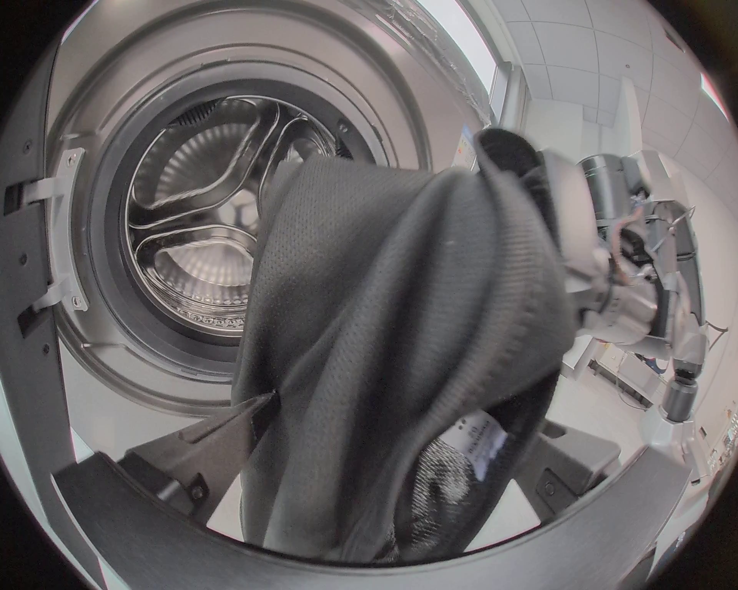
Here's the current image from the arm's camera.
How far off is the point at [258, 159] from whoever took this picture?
32.9cm
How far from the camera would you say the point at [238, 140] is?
29.4cm
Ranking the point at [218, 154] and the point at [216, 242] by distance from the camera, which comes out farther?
the point at [216, 242]
